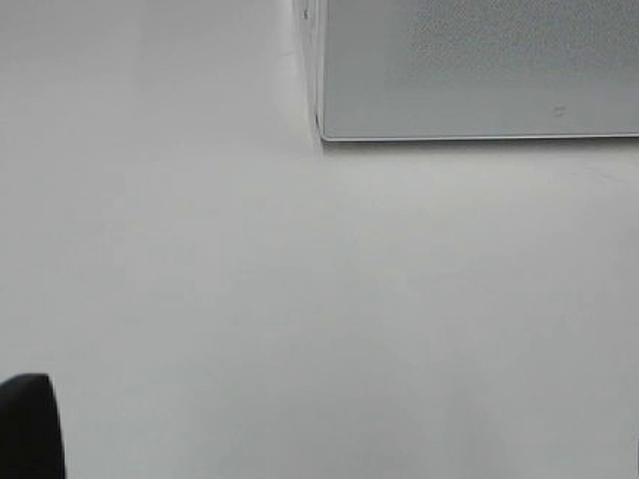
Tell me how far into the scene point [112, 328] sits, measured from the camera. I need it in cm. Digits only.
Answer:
44.0
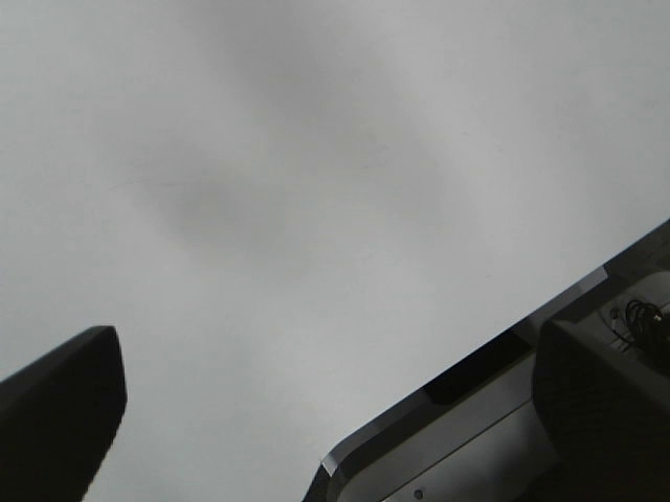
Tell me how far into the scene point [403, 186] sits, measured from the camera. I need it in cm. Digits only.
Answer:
31.9
